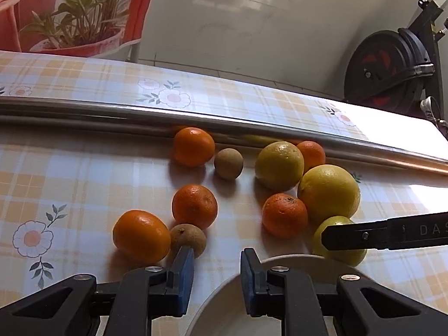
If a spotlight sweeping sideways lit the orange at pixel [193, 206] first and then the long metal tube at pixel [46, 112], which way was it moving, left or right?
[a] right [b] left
[b] left
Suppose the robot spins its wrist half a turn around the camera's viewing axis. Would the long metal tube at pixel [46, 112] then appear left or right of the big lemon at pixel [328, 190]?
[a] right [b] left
[a] right
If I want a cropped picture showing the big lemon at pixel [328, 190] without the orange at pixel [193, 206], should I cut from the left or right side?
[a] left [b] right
[a] left
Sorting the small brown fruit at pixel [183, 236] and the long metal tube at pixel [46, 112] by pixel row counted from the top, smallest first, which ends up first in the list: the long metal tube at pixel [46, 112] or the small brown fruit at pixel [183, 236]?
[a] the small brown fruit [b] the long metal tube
[b] the long metal tube
